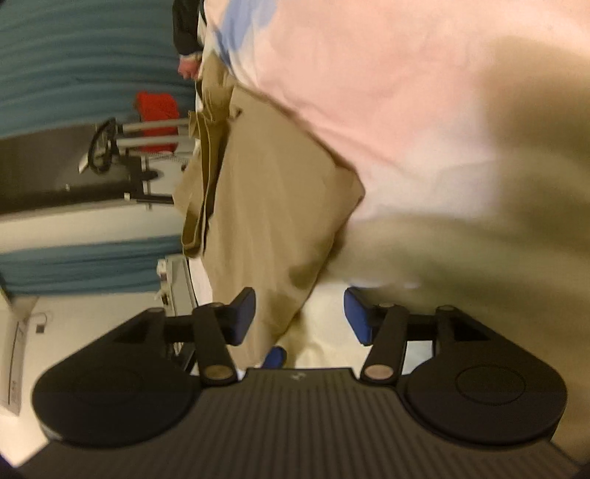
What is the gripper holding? nothing; its jaws are open
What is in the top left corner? a blue curtain
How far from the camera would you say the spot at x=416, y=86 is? 10.5 centimetres
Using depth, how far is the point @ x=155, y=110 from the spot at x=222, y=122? 98.7 centimetres
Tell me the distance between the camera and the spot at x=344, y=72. 14.5 centimetres
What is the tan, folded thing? It is a piece of cloth.
